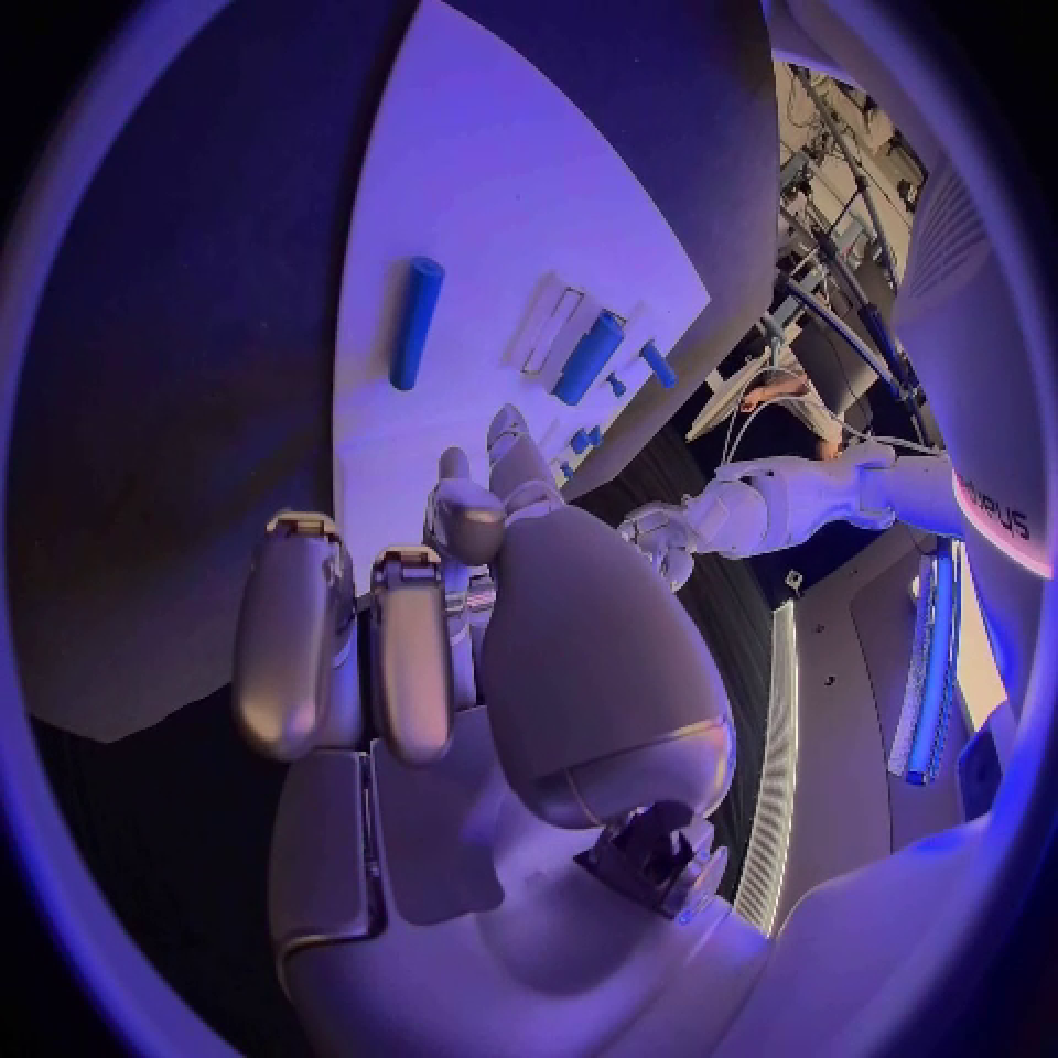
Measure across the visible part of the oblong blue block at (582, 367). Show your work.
Actual span ≈ 6.4 cm
Edge pixels: (560, 400), (617, 316)
Span in pixels = √((617 − 560)² + (400 − 316)²) = 102 px
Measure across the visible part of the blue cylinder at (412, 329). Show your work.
Actual span ≈ 4.9 cm
Edge pixels: (397, 390), (429, 261)
Span in pixels = √((429 − 397)² + (390 − 261)²) = 133 px
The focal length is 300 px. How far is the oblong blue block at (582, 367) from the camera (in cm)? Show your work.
Distance from the camera = focal length × actual span / span in pixels = 300 × 6.4 / 102 = 18.8 cm
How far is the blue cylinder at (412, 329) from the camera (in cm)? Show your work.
Distance from the camera = focal length × actual span / span in pixels = 300 × 4.9 / 133 = 11.1 cm
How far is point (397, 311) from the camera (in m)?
0.111
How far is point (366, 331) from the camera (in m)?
0.108
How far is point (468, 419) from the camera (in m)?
0.208
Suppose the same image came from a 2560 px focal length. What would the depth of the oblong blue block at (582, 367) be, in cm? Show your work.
Distance from the camera = focal length × actual span / span in pixels = 2560 × 6.4 / 102 = 160.6 cm
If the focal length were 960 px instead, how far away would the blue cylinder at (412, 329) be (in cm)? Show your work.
Distance from the camera = focal length × actual span / span in pixels = 960 × 4.9 / 133 = 35.4 cm
